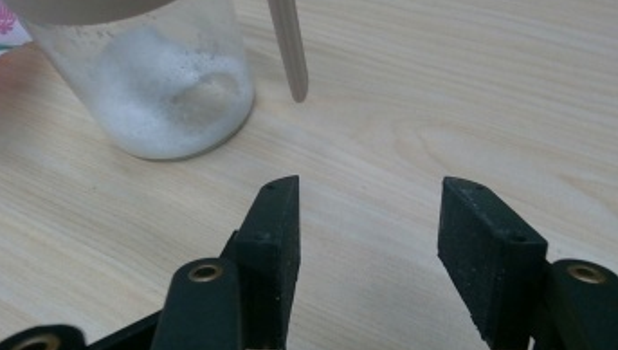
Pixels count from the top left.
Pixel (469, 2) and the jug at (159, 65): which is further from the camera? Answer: Pixel (469, 2)
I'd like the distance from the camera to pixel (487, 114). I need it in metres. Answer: 0.200m
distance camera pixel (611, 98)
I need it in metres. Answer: 0.200m
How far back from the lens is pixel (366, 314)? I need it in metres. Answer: 0.147m
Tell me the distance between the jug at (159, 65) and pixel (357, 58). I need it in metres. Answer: 0.118m
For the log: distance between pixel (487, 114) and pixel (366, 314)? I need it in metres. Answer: 0.123m
